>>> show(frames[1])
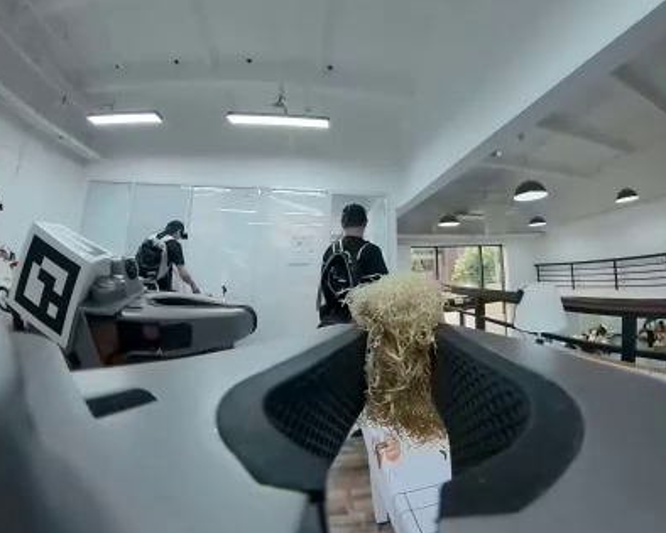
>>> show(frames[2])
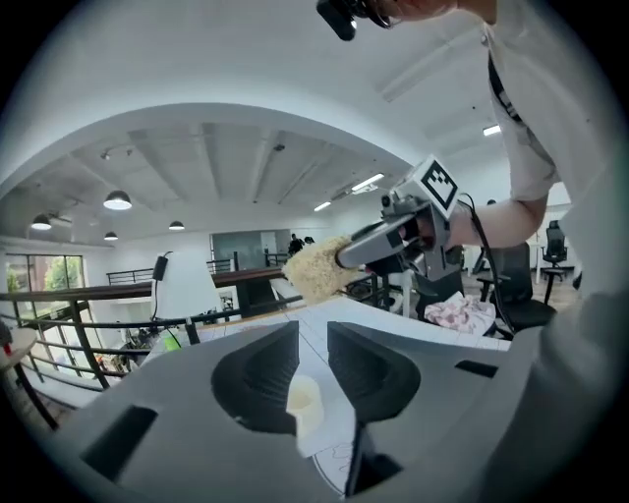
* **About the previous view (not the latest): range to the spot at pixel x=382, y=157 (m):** 3.7
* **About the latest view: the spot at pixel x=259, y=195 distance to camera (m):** 5.1
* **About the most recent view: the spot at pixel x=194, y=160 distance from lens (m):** 2.7
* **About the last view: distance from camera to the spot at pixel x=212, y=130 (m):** 2.1
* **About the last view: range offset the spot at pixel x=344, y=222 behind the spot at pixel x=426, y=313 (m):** 5.2
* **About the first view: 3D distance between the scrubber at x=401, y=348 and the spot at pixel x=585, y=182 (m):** 7.1
